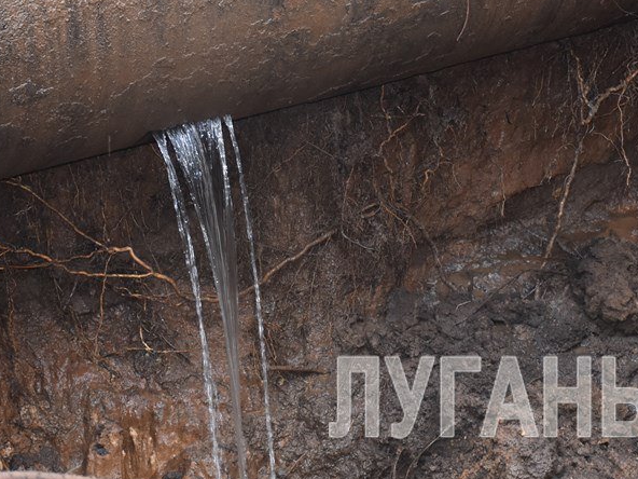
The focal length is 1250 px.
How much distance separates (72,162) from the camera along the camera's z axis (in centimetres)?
368

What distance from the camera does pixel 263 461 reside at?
4282 millimetres

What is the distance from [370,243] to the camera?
4.36m

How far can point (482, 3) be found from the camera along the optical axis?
347 cm

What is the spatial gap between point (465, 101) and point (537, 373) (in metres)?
0.95

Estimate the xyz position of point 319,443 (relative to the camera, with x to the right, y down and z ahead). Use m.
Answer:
(0.00, 0.68, 4.25)

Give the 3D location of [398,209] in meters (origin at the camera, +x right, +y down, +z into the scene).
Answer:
(0.28, -0.10, 4.33)

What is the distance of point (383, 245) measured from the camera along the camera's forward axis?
4.37 meters

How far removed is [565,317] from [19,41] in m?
2.25

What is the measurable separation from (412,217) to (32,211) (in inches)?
50.6

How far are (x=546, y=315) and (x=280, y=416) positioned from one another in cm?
99

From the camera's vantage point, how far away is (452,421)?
4174 mm

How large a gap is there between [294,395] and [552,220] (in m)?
1.13

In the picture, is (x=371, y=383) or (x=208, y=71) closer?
(x=208, y=71)

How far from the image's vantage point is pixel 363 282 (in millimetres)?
4391

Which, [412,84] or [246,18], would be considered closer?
[246,18]

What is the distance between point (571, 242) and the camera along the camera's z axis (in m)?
4.54

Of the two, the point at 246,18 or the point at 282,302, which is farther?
the point at 282,302

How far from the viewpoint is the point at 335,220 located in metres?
4.28

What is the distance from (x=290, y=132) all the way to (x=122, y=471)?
1.24 m

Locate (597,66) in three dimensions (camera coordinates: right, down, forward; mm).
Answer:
(952, -590, 4202)
